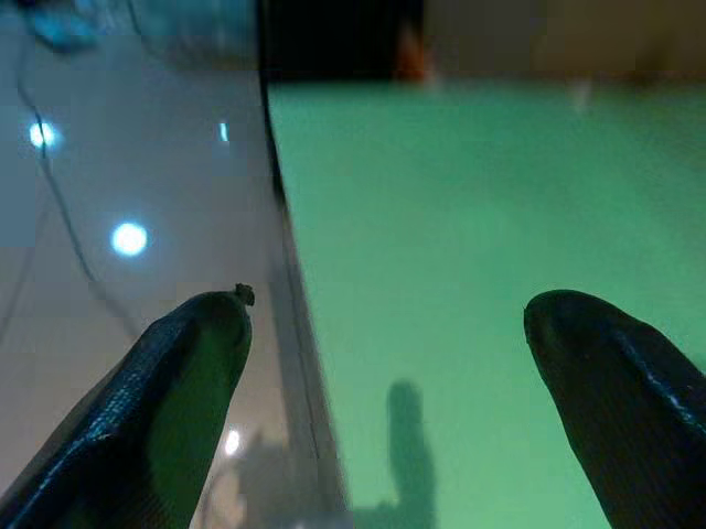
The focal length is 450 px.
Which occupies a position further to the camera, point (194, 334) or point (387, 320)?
point (387, 320)

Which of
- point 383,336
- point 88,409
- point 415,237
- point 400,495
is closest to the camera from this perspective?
point 88,409

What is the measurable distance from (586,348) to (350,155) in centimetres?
30.2

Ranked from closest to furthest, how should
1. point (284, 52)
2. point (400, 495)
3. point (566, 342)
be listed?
1. point (566, 342)
2. point (400, 495)
3. point (284, 52)

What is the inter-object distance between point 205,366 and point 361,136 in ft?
1.08

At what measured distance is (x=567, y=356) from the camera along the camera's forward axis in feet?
0.28

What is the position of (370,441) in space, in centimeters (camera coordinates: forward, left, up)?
(20.6, -0.6, -8.1)

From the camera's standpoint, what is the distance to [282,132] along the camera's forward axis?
1.223 ft

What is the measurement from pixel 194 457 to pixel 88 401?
2.0 centimetres

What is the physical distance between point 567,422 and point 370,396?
144 mm

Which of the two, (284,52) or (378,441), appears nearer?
(378,441)

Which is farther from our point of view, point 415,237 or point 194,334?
point 415,237

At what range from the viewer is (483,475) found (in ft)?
0.66

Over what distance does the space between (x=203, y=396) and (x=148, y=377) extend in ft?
0.04

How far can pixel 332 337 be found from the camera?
0.24m

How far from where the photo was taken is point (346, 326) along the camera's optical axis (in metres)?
0.25

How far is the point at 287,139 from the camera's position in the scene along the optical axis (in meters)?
0.37

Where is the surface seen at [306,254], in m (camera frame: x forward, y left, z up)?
(0.281, 0.032, 0.008)

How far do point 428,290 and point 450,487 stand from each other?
0.11 meters

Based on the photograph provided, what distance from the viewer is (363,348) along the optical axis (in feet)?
0.79

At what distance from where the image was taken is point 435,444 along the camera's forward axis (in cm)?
20.8

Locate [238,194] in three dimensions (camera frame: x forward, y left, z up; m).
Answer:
(0.869, 0.229, 0.141)

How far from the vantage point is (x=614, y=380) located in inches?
2.80
